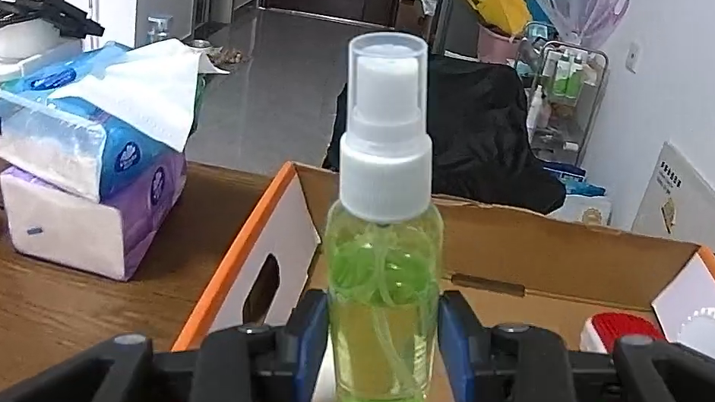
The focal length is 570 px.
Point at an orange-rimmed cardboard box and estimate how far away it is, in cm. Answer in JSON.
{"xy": [522, 266], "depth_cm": 42.1}
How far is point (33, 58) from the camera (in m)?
0.360
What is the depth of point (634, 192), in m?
1.542
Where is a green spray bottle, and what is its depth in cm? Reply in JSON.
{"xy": [382, 242], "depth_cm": 13.0}
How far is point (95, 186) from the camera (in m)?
0.318
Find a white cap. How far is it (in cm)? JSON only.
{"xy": [387, 146], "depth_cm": 12.4}
